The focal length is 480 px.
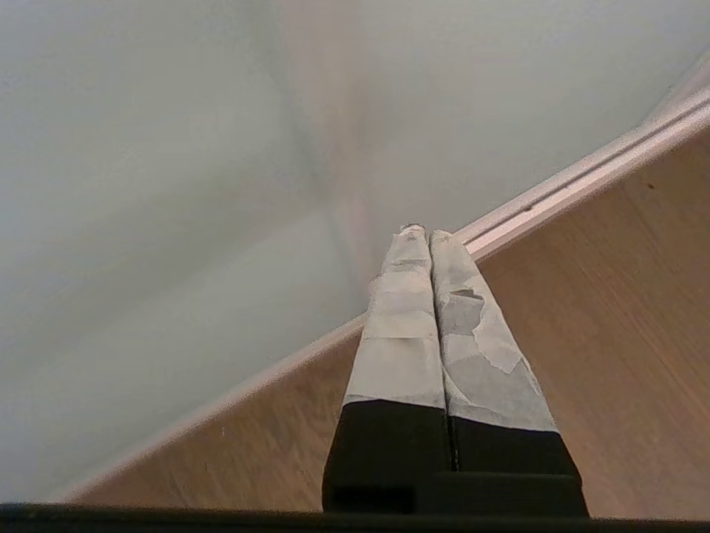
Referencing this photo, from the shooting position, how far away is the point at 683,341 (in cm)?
87.3

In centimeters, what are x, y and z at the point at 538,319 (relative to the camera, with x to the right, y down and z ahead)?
(36.0, 10.3, 90.5)

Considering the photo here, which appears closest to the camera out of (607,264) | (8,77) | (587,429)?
(8,77)

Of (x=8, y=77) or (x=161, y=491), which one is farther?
(x=161, y=491)

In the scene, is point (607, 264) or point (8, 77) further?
point (607, 264)

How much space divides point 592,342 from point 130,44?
913 millimetres

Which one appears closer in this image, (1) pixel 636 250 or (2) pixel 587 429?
(2) pixel 587 429

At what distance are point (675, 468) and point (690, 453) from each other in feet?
0.131

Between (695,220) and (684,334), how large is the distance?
25.7 centimetres

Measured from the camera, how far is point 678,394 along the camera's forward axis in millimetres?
842

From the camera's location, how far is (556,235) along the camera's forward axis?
957 millimetres

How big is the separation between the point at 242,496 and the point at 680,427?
2.605ft

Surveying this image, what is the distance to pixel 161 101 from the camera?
21.7cm

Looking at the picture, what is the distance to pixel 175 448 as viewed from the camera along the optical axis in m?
0.857

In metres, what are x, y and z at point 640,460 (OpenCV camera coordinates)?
(0.511, 0.345, 0.811)

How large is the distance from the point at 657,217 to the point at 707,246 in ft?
0.371

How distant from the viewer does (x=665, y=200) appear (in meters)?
0.974

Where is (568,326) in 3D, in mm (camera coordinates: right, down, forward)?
(416, 115, 898)

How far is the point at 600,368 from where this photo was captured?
868mm

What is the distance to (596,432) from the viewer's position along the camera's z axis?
2.729ft

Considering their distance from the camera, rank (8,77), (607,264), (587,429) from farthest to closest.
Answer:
1. (607,264)
2. (587,429)
3. (8,77)

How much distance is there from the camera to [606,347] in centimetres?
88.0

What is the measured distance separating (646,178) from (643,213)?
0.087 meters
